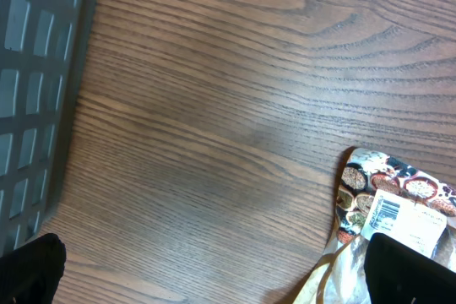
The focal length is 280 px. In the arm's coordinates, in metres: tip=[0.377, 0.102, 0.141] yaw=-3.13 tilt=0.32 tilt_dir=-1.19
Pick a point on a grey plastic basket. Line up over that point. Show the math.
Grey plastic basket: at (8, 58)
Where the gripper would land: (229, 165)
Offset right in the picture ≈ -0.109 m
Offset up in the picture ≈ 0.074 m
Picture right, in the arm's axes = (cos(yaw), sin(yaw)) = (cos(-3.13), sin(-3.13)) = (-1.000, -0.012)
Picture up, in the arm's axes = (-sin(yaw), cos(yaw)) = (0.012, -1.000)
Move = offset right × picture right + offset up × picture up = -0.109 × (-1.000, -0.012) + 0.074 × (0.012, -1.000) = (0.110, -0.073) m
New position = tip + move = (0.377, 0.102) + (0.110, -0.073) = (0.487, 0.029) m
Length of the move = √(0.110² + (-0.073)²) = 0.132 m
Lined up before the move (within 0.02 m)? 0.132 ≥ 0.02, so no
